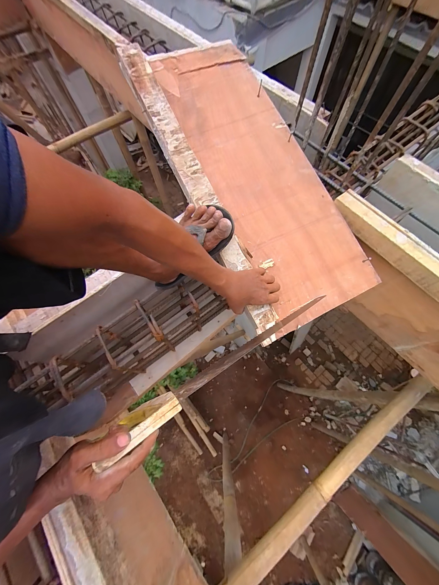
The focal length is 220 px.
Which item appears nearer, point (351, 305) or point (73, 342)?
point (73, 342)

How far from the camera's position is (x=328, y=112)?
0.69 meters

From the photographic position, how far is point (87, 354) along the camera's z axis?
55.0 centimetres

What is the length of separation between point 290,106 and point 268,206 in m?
0.46

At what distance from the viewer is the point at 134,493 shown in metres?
0.51

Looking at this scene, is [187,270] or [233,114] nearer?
[187,270]

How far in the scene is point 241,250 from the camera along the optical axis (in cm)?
48.5

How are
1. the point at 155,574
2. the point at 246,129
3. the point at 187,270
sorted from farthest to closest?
the point at 246,129
the point at 155,574
the point at 187,270

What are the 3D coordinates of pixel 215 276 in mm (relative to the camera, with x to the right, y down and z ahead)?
(-7, -27, 367)

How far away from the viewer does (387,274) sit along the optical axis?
59.8 centimetres

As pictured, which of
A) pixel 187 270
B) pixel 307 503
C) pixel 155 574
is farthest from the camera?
pixel 307 503

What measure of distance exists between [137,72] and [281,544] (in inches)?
56.21

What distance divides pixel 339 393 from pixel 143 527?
1602mm

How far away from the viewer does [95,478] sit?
0.26 meters

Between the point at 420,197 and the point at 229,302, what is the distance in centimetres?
63.4

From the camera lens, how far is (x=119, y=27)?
1101mm

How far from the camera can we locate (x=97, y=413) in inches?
9.34

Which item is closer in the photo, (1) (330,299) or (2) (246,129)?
(1) (330,299)

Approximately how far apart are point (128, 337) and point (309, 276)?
0.53 m

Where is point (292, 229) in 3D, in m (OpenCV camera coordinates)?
(0.180, -0.156, 0.545)

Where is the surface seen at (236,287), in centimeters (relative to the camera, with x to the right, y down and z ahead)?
(3.1, -0.8, 39.8)

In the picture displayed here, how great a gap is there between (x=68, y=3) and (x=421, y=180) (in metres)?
1.95

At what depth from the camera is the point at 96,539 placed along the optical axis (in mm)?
331
